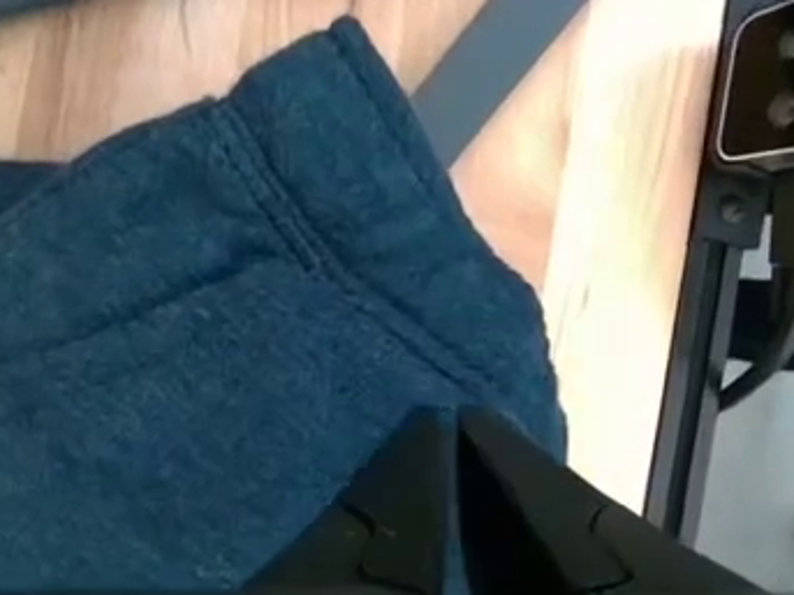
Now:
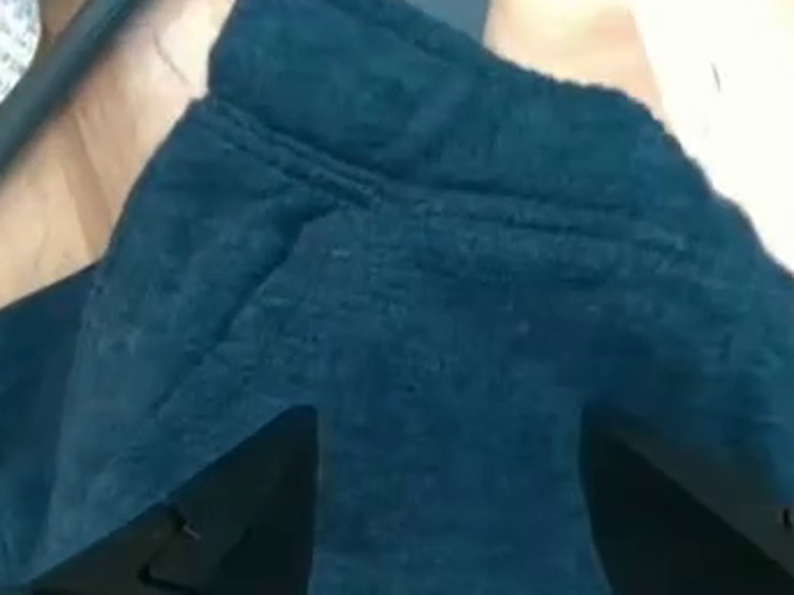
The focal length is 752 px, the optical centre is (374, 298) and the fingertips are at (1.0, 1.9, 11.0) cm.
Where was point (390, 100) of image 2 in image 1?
[371, 200]
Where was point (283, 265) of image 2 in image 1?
[220, 283]
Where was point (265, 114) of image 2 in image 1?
[268, 150]
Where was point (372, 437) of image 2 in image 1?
[227, 463]
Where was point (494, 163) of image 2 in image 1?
[423, 294]
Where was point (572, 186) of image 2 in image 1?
[472, 346]
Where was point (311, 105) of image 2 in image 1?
[310, 167]
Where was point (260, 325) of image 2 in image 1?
[179, 324]
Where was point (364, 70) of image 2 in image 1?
[365, 165]
